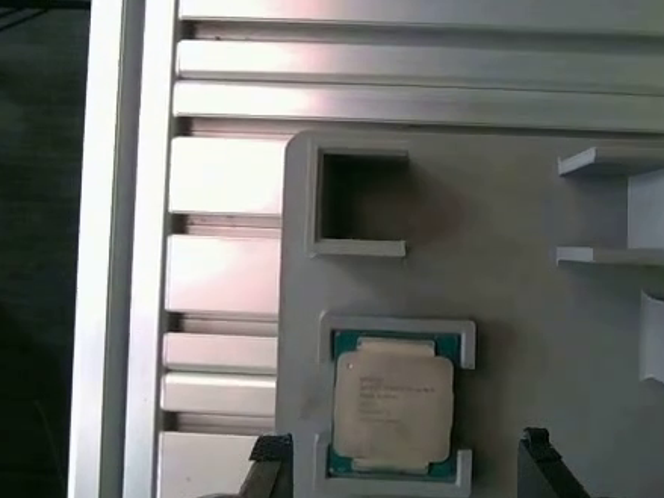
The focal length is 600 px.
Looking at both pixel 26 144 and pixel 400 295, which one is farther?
pixel 26 144

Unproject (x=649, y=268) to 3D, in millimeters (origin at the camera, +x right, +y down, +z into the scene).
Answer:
(123, 8, 225)

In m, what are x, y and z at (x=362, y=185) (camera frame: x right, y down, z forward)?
(0.012, -0.025, 0.234)

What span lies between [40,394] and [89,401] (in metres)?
1.005

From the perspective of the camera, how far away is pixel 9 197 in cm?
114.0

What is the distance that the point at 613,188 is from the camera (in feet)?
0.740

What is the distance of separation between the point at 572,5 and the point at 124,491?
10.52 inches

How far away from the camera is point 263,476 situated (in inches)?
4.96

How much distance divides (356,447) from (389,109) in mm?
130

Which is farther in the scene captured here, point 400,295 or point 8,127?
point 8,127

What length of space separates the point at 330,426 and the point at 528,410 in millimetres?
76

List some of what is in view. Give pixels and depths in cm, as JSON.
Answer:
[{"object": "slatted metal table", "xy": [493, 2], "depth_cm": 23.4}]

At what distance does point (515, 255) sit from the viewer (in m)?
0.229

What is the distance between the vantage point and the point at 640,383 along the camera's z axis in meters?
0.227

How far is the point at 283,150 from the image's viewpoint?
24.2 cm

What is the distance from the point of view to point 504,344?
0.230m

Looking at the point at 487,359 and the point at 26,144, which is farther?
the point at 26,144

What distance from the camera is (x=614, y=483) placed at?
228mm
